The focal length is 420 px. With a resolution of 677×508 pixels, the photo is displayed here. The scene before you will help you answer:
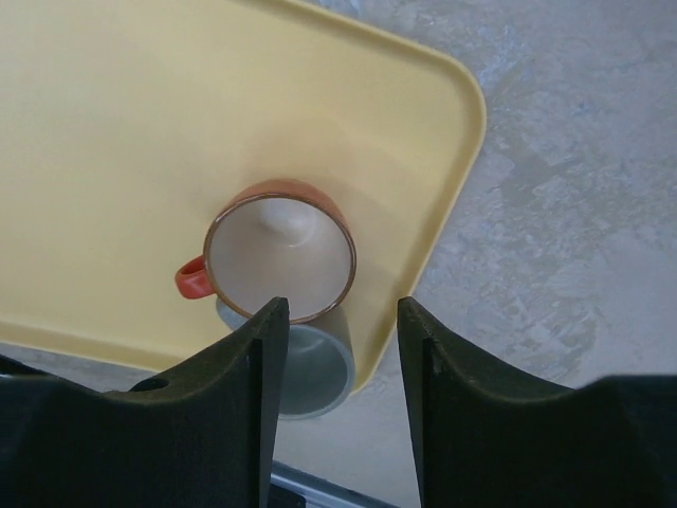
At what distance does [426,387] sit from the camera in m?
0.096

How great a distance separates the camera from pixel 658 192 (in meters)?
0.233

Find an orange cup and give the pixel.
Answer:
(280, 249)

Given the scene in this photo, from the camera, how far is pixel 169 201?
218 mm

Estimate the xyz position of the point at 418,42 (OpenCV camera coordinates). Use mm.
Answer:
(34, -100, 190)

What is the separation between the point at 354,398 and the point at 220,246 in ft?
0.578

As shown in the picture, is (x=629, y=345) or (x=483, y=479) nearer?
(x=483, y=479)

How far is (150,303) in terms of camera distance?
249mm

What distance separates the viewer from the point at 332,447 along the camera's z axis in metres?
0.328

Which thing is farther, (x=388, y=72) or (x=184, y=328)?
(x=184, y=328)

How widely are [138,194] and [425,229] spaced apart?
0.155m

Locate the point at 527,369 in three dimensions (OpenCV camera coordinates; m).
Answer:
(0.131, 0.079, 0.297)

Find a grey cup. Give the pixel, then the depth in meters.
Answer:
[317, 370], 0.246 meters

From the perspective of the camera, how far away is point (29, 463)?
1.31 inches

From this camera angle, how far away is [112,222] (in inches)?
8.76

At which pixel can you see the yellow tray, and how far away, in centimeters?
(127,127), 19.9 centimeters

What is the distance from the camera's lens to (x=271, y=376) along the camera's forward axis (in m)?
0.115

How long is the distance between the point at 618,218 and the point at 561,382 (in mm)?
132

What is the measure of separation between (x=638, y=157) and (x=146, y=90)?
10.02 inches

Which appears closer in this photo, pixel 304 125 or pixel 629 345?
pixel 304 125
